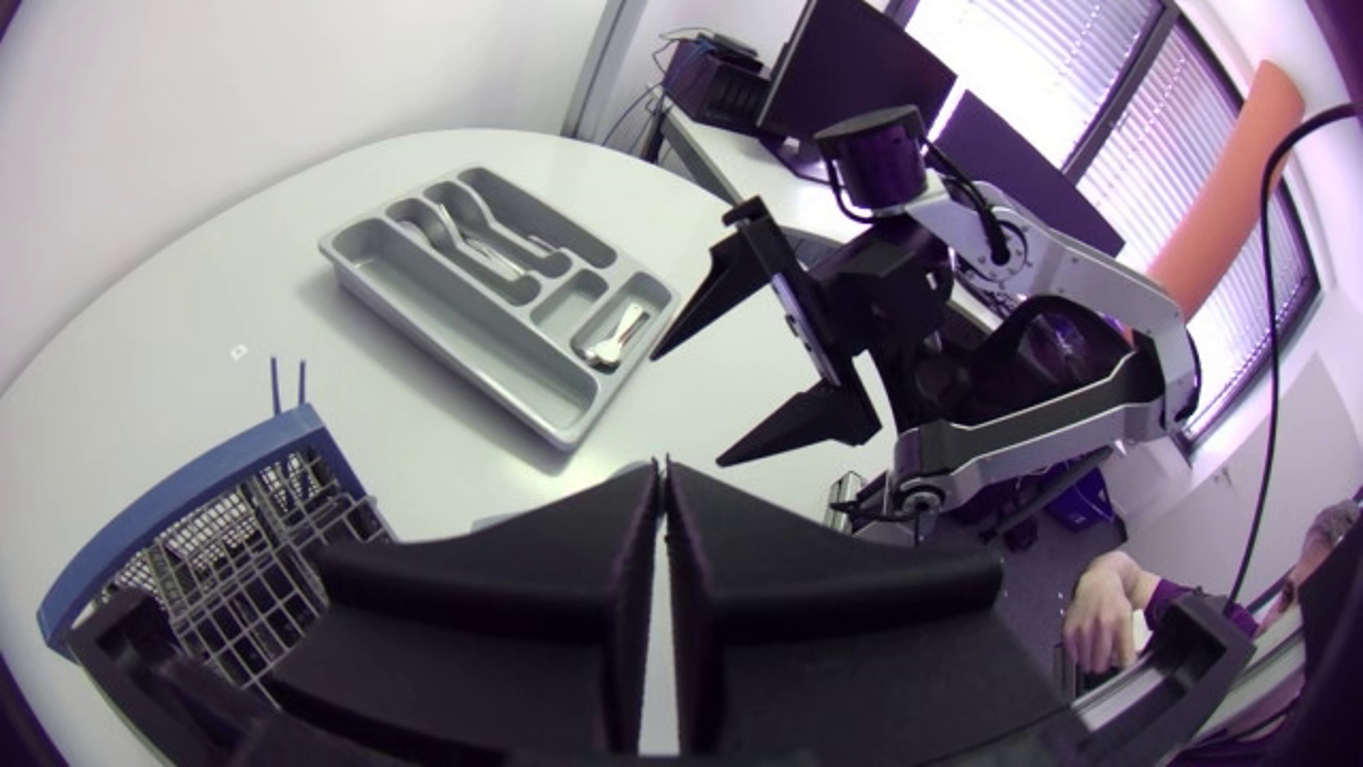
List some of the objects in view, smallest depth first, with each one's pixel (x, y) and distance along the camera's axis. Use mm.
- silver spoon: [605, 354]; 524 mm
- gray cutlery tray: [484, 273]; 542 mm
- black computer monitor: [842, 60]; 1034 mm
- black computer monitor: [974, 135]; 1277 mm

